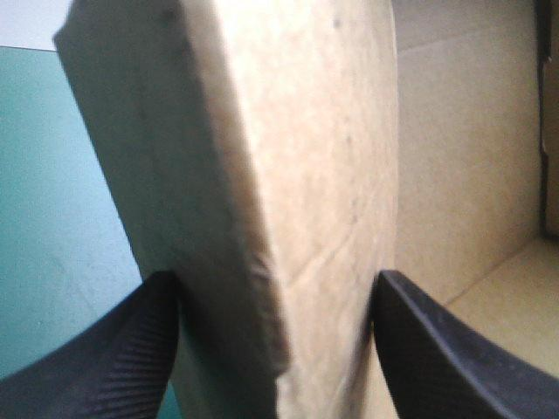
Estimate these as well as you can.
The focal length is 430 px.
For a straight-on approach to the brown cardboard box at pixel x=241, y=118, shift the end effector 0.7 centimeters to the left and 5.8 centimeters up.
